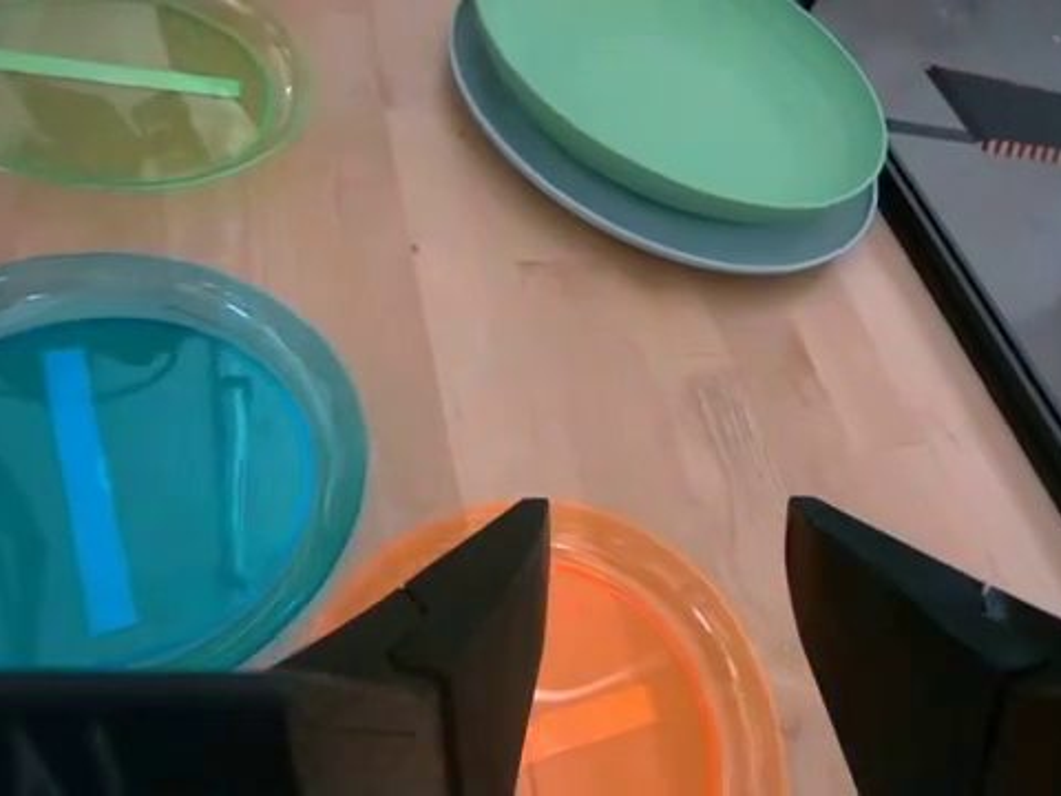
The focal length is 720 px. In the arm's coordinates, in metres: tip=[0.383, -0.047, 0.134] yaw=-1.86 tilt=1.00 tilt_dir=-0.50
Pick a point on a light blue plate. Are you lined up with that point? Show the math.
Light blue plate: pixel (549, 155)
Spot straight below the gripper: (486, 715)
Offset right in the image ≈ 0.003 m
Offset up in the image ≈ 0.245 m
Image right, in the arm's axes = (cos(yaw), sin(yaw)) = (cos(-1.86), sin(-1.86)) = (-0.285, -0.958)
Image up, in the arm's axes = (-sin(yaw), cos(yaw)) = (0.958, -0.285)
Move = offset right × image right + offset up × image up = 0.003 × (-0.285, -0.958) + 0.245 × (0.958, -0.285) = (0.234, -0.073) m
Target = tip + move = (0.383, -0.047) + (0.234, -0.073) = (0.617, -0.120) m
Distance to move = √(0.234² + (-0.073)²) = 0.245 m
Lined up (within 0.02 m)? 0.245 ≥ 0.02, so no
